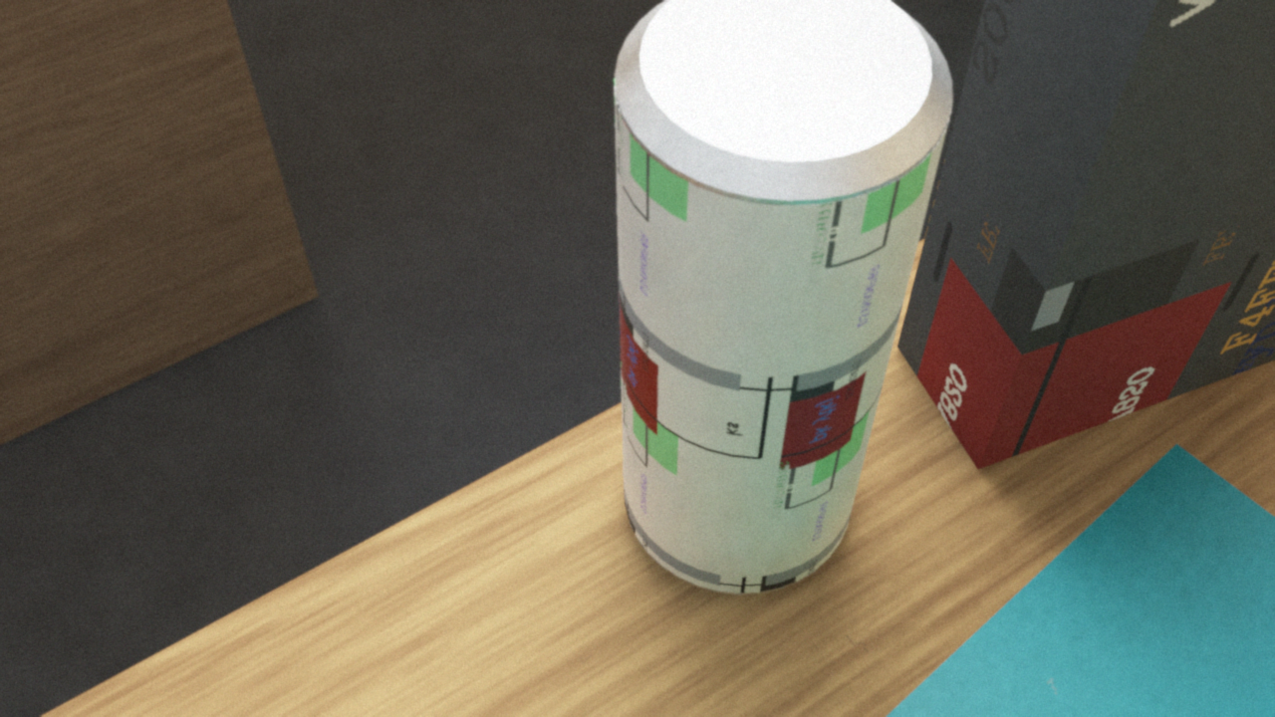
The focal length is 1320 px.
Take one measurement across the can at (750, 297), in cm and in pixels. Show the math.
True size ≈ 5.0 cm
Endpoints: (620, 297), (903, 297)
Apparent size = 903 − 620 = 283 px
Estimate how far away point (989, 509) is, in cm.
31.1
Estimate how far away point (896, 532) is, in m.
0.307
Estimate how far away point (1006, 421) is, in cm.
30.2
